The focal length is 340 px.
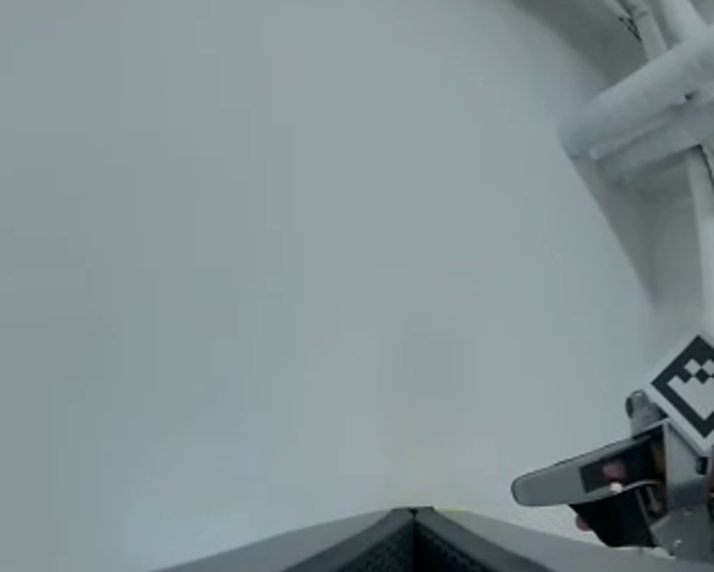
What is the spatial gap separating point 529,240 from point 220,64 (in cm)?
87.5

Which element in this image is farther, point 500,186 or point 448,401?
point 500,186

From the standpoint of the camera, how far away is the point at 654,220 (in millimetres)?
1076

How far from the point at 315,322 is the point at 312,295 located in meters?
0.053

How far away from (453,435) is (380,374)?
0.221 meters

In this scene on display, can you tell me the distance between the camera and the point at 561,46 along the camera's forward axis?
1.157m

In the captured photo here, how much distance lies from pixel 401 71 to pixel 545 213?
562 mm

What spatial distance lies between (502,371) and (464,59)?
0.926 m

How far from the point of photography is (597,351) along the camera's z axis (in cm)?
85.8

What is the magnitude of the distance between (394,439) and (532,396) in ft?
1.278

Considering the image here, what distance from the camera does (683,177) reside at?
0.947 metres

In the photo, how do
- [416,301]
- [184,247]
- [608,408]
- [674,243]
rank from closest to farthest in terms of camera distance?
1. [184,247]
2. [416,301]
3. [608,408]
4. [674,243]

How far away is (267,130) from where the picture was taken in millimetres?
715

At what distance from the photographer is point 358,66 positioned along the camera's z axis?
81.9cm

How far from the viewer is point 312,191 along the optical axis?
2.339ft

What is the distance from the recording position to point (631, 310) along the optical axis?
94.5 cm

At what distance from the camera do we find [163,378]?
56.3 centimetres

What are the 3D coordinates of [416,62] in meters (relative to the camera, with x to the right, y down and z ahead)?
(0.147, -0.629, 0.879)

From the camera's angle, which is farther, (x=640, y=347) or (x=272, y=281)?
(x=640, y=347)

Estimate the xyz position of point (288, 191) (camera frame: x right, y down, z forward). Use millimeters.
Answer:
(-141, -193, 698)

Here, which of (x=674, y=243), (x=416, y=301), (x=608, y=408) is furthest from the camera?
(x=674, y=243)

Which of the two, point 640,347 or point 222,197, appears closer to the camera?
point 222,197

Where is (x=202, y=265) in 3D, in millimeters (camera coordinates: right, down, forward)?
(-285, -42, 623)
